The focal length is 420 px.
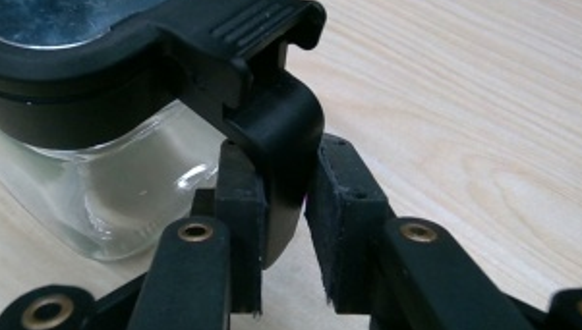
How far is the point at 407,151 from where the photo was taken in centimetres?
18.1

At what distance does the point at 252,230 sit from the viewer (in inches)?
2.90

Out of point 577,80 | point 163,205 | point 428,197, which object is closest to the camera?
point 163,205

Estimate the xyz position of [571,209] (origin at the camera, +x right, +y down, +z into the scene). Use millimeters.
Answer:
(113, 18, 184)

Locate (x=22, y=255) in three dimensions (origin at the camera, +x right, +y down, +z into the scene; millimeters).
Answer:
(-83, 28, 123)

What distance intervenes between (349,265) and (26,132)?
63 mm

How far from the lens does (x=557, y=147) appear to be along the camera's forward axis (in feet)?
0.667

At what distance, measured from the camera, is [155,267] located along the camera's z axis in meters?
0.060

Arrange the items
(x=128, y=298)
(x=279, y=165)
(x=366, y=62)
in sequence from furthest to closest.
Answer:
(x=366, y=62) > (x=279, y=165) > (x=128, y=298)

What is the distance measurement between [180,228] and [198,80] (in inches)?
1.04

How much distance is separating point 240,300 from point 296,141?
0.032m

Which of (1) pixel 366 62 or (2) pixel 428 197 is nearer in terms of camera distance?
(2) pixel 428 197

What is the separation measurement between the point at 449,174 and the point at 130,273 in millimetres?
129

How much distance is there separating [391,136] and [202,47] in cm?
12.8

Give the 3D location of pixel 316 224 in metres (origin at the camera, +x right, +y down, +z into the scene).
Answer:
(0.005, 0.012, 0.090)

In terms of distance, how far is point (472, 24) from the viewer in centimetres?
24.3

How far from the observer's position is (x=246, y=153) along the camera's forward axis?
3.26 inches

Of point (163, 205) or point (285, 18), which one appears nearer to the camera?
point (285, 18)

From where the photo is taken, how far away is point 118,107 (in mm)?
72

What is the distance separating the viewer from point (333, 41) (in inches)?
8.20

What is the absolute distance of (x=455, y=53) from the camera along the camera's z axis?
0.225 metres

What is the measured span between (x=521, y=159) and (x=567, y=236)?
1.40 inches
